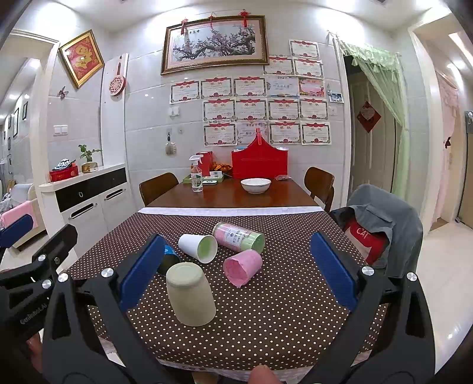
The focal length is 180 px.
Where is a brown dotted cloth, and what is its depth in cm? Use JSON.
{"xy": [278, 322], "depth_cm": 24.4}
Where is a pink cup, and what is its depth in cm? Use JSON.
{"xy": [242, 263], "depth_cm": 34.4}
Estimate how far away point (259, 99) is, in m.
1.41
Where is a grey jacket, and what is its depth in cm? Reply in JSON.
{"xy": [378, 211], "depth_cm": 60.8}
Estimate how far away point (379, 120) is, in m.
1.69
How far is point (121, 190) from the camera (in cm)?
149.6
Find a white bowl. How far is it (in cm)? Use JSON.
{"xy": [253, 185], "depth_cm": 95.6}
